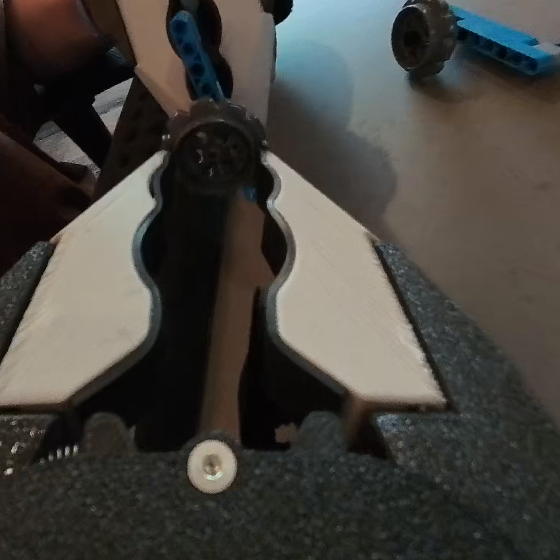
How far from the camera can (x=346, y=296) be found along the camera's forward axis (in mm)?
85

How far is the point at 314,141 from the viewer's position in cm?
22.9

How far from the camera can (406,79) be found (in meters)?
0.221

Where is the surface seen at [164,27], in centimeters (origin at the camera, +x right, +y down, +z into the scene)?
(-5.0, -11.0, 16.1)

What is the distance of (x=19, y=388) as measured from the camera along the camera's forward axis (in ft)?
0.209

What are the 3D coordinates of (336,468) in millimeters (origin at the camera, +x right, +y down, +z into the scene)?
(6, 22, 58)

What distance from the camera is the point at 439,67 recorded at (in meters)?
0.201

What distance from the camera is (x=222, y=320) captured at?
0.674 feet

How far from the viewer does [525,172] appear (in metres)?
0.178

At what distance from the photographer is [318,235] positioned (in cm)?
9.7

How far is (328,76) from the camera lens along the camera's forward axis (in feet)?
0.807

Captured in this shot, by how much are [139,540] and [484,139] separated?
0.197m

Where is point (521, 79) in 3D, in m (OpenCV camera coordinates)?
(0.108, -0.093, 0.195)
